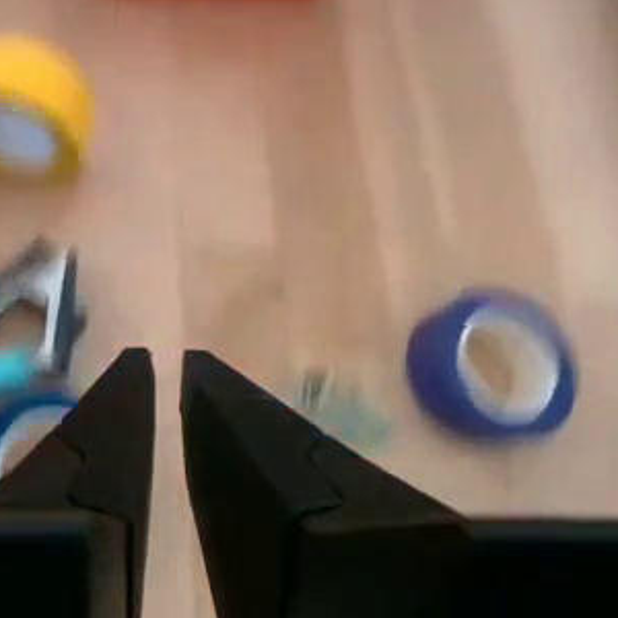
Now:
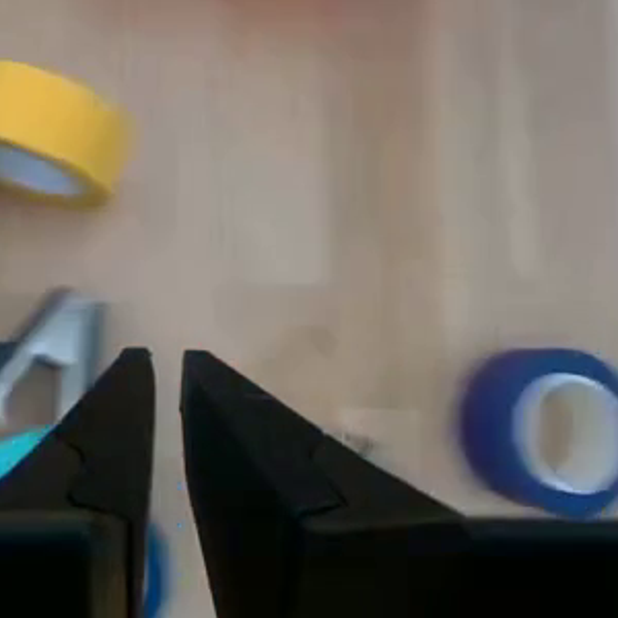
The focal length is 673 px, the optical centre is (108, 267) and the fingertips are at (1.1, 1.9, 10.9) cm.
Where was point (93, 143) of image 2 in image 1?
[65, 102]
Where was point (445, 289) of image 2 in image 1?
[384, 251]
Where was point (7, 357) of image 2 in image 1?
out of view
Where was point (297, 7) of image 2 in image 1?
[237, 40]
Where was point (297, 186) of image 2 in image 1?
[244, 169]
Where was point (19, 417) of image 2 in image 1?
[1, 340]
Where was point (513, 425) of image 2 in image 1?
[457, 362]
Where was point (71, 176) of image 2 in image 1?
[47, 131]
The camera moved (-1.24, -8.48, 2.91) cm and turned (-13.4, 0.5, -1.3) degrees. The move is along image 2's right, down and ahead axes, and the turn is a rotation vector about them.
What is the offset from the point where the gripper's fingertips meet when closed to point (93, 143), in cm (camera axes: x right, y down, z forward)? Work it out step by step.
In image 1: (65, 102)
Lens distortion: small
With the camera's turn undone = (65, 102) rotated by (13.4, -0.5, 1.3) degrees = (61, -80)
Disparity in y = -80 - 143 = -223 px
Pixels from centre = -80 - 267 = -347 px
Depth = (focal length * move down - pixels from centre * move ahead) / disparity = (673 * (-8.48) - (-347) * 2.91) / (-223) = (-5707.04 - (-1009.77)) / (-223) = -4697.27 / (-223) = 21.1 cm
Right of the camera = (x - centre x) * depth / focal length = (93 - 108) * 21.1 / 673 = -0.5 cm
Down from the camera = (y - centre y) * depth / focal length = (143 - 267) * 21.1 / 673 = -3.9 cm
From the fingertips = (right, down, depth) - fingertips = (-0.5, -3.9, 21.1) - (1.1, 1.9, 10.9) = (-1.6, -5.8, 10.2) cm
Between the fingers? no
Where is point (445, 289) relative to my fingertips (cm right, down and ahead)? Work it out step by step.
In image 1: (384, 251)
Lens distortion: small
With the camera's turn undone = (384, 251) rotated by (13.4, -0.5, 1.3) degrees = (388, 97)
Disparity in y = 97 - 289 = -192 px
Pixels from centre = 97 - 267 = -170 px
Depth = (focal length * move down - pixels from centre * move ahead) / disparity = (673 * (-8.48) - (-170) * 2.91) / (-192) = (-5707.04 - (-494.7)) / (-192) = -5212.34 / (-192) = 27.1 cm
Right of the camera ~ 13.7 cm
Down from the camera ~ 0.9 cm
From the fingertips = (right, down, depth) - fingertips = (13.7, 0.9, 27.1) - (1.1, 1.9, 10.9) = (12.6, -1.0, 16.2) cm
Between the fingers? no
